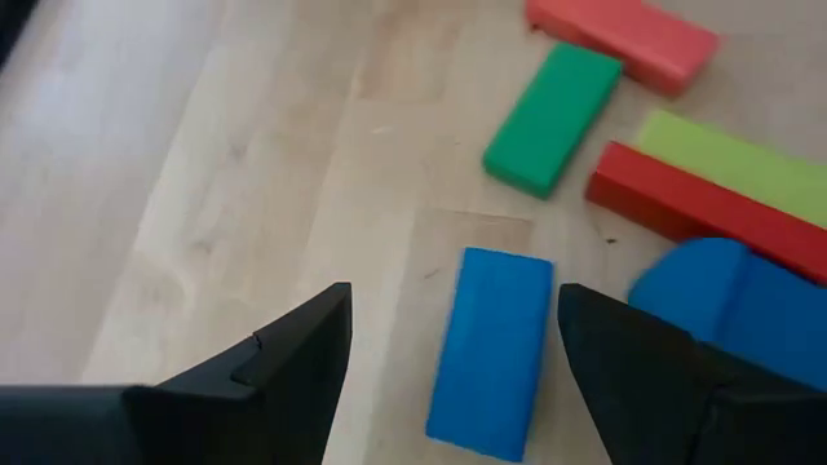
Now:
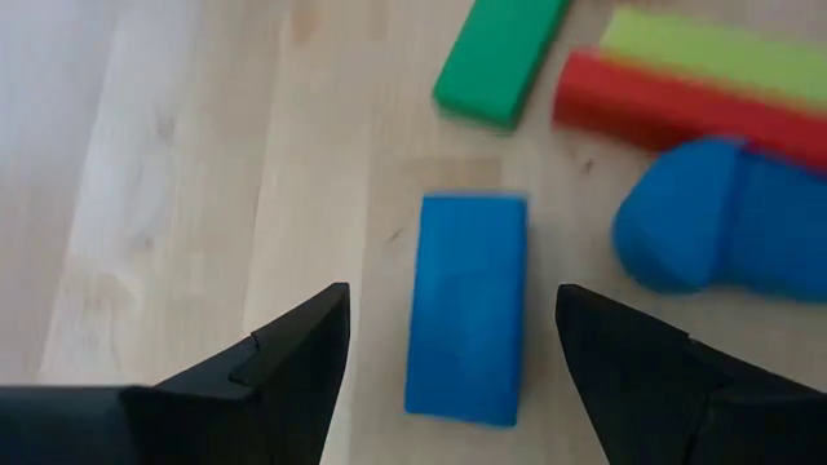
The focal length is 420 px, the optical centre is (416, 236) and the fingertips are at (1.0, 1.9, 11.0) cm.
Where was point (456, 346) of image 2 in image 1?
[480, 386]
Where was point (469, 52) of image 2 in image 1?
[518, 127]
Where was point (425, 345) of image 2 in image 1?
[451, 381]
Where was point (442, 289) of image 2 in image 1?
[473, 333]
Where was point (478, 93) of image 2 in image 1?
[522, 164]
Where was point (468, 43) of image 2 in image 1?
[518, 120]
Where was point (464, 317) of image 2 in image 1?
[489, 360]
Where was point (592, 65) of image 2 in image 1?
[625, 156]
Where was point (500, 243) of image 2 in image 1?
[528, 300]
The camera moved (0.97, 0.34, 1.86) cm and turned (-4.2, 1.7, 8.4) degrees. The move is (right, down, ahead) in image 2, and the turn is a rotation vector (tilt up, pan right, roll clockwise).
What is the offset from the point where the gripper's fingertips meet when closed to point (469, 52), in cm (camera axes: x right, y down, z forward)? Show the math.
In image 1: (518, 127)
Lens distortion: small
Corrected for the turn = (518, 127) rotated by (4.2, -1.7, -8.4) degrees = (488, 81)
Disparity in y = 81 - 52 = 29 px
Pixels from centre = 81 - 236 = -155 px
Depth = (focal length * move down - pixels from centre * move ahead) / disparity = (420 * 0.34 - (-155) * 1.86) / 29 = (142.8 - (-288.3)) / 29 = 431.1 / 29 = 14.9 cm
Right of the camera = (x - centre x) * depth / focal length = (469 - 416) * 14.9 / 420 = 1.9 cm
Down from the camera = (y - centre y) * depth / focal length = (52 - 236) * 14.9 / 420 = -6.5 cm
From the fingertips = (right, down, depth) - fingertips = (1.9, -6.5, 14.9) - (1.0, 1.9, 11.0) = (0.9, -8.4, 3.9) cm
Between the fingers? no
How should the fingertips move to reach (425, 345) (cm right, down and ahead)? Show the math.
In image 1: (451, 381)
Lens distortion: small
Corrected for the turn = (451, 381) rotated by (4.2, -1.7, -8.4) degrees = (456, 342)
Disparity in x = 456 - 425 = 31 px
Pixels from centre = 456 - 416 = 40 px
Depth = (focal length * move right - pixels from centre * move ahead) / disparity = (420 * 0.97 - 40 * 1.86) / 31 = (407.4 - 74.4) / 31 = 333 / 31 = 10.7 cm
Right of the camera = (x - centre x) * depth / focal length = (425 - 416) * 10.7 / 420 = 0.2 cm
Down from the camera = (y - centre y) * depth / focal length = (345 - 236) * 10.7 / 420 = 2.8 cm
From the fingertips = (right, down, depth) - fingertips = (0.2, 2.8, 10.7) - (1.0, 1.9, 11.0) = (-0.8, 0.9, -0.3) cm
Between the fingers? yes
